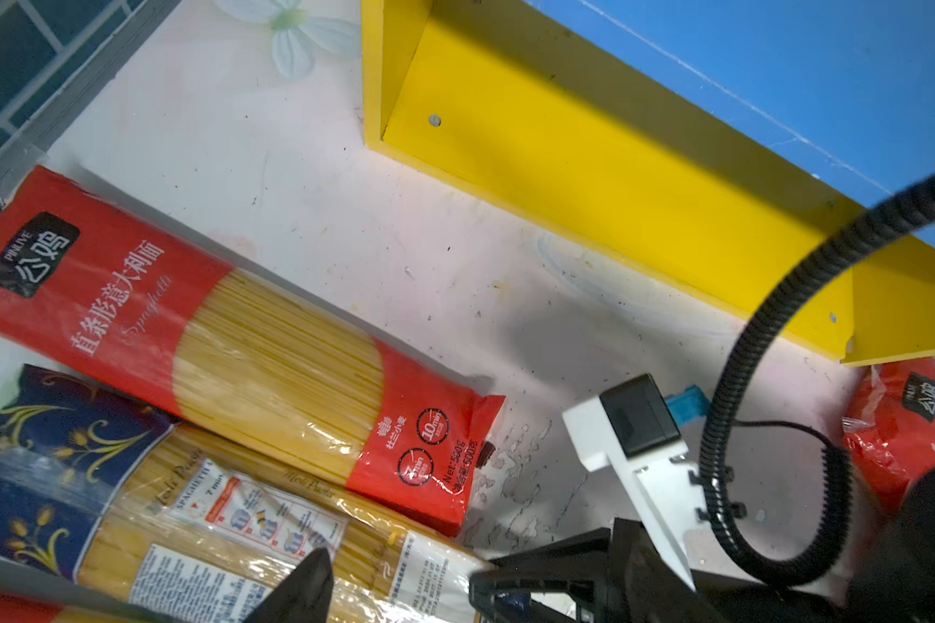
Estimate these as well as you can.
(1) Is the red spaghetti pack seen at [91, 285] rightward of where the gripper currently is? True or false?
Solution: False
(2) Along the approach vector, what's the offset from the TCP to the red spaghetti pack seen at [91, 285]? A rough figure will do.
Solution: Around 12 centimeters to go.
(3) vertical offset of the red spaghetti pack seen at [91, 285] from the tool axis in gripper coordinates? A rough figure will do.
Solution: It's 3 centimeters up.
